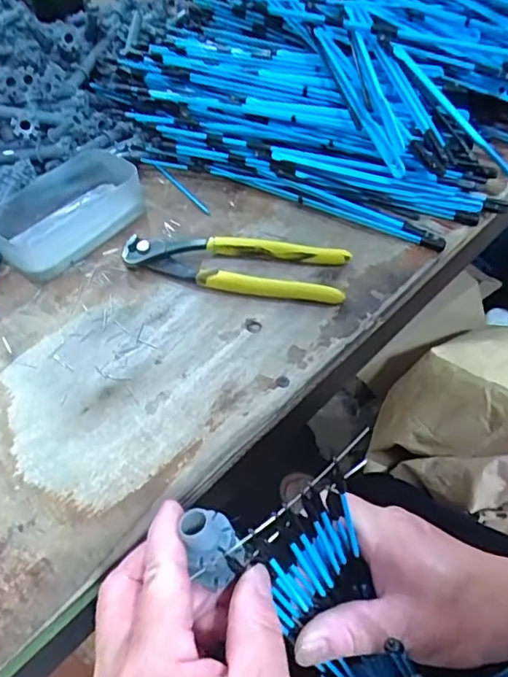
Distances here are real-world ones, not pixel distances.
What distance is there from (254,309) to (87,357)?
11.9 cm

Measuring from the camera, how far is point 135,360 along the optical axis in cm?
37.8

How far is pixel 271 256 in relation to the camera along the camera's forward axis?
42.2cm

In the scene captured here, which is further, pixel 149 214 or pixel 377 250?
pixel 149 214

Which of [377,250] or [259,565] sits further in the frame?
[377,250]

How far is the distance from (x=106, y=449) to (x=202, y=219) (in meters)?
0.213

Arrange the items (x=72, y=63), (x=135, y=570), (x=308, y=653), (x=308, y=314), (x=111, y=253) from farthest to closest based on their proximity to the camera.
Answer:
(x=72, y=63) > (x=111, y=253) > (x=308, y=314) > (x=308, y=653) > (x=135, y=570)

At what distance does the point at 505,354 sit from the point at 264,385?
56.3 cm

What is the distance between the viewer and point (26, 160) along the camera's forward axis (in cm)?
47.3

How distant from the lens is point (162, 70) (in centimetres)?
49.1

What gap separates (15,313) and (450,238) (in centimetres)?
32.6

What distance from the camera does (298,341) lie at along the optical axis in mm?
376

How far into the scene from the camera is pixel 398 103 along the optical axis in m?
0.438

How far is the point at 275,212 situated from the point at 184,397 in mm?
191

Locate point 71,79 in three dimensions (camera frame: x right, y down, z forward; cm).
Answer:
(-17.9, -25.2, 55.1)

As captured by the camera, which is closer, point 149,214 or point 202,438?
point 202,438

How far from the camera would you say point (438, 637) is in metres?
0.252

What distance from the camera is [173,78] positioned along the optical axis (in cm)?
49.0

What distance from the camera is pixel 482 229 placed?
442 mm

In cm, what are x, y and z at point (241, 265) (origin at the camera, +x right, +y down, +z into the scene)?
(-0.9, -5.6, 42.7)

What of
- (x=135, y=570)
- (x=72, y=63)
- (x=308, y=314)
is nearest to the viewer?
(x=135, y=570)

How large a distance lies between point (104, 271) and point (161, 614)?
0.291 meters

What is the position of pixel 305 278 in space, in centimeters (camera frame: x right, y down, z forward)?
(3.9, -4.5, 42.2)
